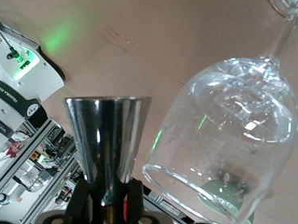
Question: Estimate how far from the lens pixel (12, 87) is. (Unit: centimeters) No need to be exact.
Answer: 74 cm

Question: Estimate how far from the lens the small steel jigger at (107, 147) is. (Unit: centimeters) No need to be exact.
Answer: 14 cm

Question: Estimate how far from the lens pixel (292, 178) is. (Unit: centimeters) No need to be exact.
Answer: 54 cm

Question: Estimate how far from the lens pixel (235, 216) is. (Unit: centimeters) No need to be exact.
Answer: 18 cm

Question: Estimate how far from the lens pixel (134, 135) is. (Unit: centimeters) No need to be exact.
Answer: 14 cm

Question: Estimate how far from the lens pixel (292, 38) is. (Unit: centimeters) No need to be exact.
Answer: 30 cm

